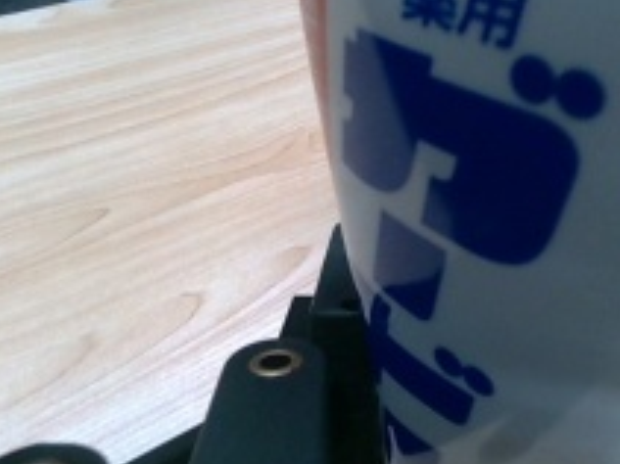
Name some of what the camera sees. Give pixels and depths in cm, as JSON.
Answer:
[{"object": "white tube", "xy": [600, 168], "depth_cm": 4.0}]

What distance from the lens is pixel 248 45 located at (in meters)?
0.38

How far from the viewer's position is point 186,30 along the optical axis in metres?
0.39

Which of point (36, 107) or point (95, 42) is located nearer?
point (36, 107)

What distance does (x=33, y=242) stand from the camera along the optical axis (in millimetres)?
288

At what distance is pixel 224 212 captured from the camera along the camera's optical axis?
0.978ft

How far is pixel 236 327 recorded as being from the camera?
0.26 meters

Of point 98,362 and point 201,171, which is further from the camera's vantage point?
point 201,171

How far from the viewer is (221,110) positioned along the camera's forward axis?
0.34 meters

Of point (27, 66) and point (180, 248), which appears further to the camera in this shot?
point (27, 66)

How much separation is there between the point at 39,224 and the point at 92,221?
2.1cm

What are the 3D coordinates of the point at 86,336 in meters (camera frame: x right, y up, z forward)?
(-0.084, -0.040, 0.258)

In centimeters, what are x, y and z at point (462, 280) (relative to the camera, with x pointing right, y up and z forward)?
(1.3, -0.4, 5.4)

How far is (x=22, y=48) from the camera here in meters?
0.37

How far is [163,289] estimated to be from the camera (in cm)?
27.2

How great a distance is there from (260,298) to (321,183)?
70mm

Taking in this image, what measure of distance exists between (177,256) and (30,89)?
0.458 feet

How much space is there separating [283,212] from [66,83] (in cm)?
14.6
